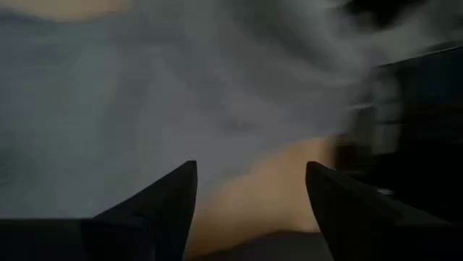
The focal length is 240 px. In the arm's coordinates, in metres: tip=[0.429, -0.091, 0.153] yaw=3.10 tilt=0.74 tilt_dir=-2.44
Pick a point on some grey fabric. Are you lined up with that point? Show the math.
Grey fabric: pixel (174, 82)
Going straight down, the gripper lands at: (162, 168)
Offset right in the image ≈ 0.008 m
Offset up in the image ≈ 0.087 m
Image right, in the arm's axes = (cos(yaw), sin(yaw)) = (cos(3.10), sin(3.10)) = (-0.999, 0.042)
Image up, in the arm's axes = (-sin(yaw), cos(yaw)) = (-0.042, -0.999)
Move = offset right * image right + offset up * image up = 0.008 * (-0.999, 0.042) + 0.087 * (-0.042, -0.999) = (-0.012, -0.087) m
Target = tip + move = (0.429, -0.091) + (-0.012, -0.087) = (0.417, -0.178) m
Length of the move = sqrt((-0.012)^2 + (-0.087)^2) = 0.088 m
Lined up (within 0.02 m)? 0.088 >= 0.02, so no
